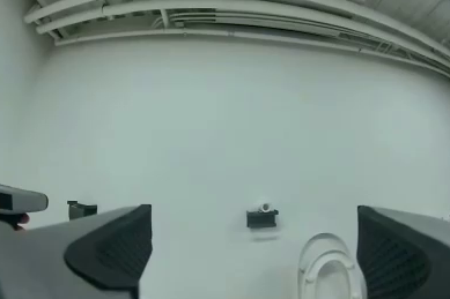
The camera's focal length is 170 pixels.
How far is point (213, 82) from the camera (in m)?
1.298
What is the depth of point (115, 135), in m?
1.047
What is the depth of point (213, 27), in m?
1.485
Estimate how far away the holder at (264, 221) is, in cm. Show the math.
Real span ≈ 17.2 cm
Edges: (246, 216), (277, 216)
Span in pixels = 277 − 246 = 31 px
Depth = focal length × real span ÷ span in pixels = 170 × 17.2 ÷ 31 = 94.3 cm
